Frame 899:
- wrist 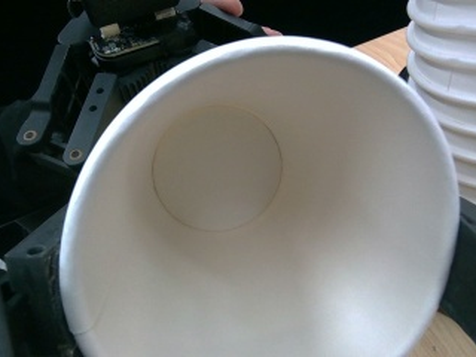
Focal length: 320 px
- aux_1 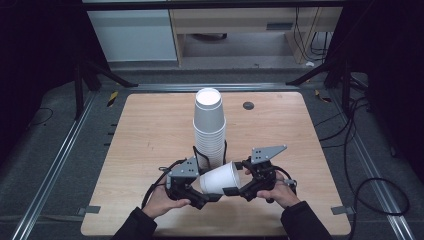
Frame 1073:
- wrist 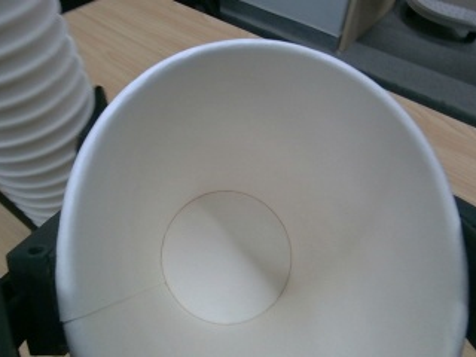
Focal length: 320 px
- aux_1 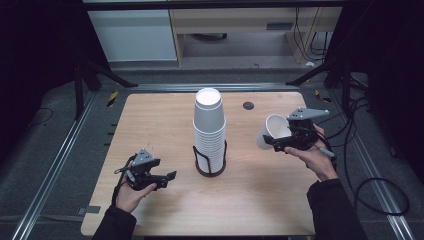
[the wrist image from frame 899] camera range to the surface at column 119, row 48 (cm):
14.9
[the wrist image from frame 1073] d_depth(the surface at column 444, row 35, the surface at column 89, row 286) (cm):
156.4
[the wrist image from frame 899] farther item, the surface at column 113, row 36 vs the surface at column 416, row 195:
surface at column 113, row 36
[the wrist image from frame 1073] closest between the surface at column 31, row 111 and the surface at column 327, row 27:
surface at column 31, row 111
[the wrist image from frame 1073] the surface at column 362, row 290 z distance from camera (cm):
8.4
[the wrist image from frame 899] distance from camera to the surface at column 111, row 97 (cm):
14.1
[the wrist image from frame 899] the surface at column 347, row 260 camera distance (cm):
9.3
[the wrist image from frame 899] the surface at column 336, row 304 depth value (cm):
9.0
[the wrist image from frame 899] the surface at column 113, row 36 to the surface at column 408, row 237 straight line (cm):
14.8
